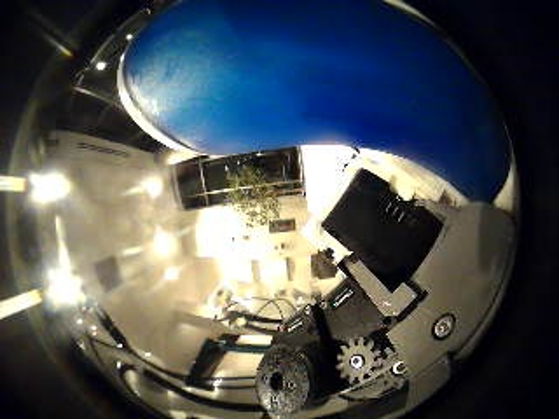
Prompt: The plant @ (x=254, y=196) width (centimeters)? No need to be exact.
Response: It measures about 80 centimeters.

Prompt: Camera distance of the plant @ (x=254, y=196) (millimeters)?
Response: Estimated at 2476 millimeters.

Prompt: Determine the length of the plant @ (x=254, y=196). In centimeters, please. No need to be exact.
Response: 116 centimeters.

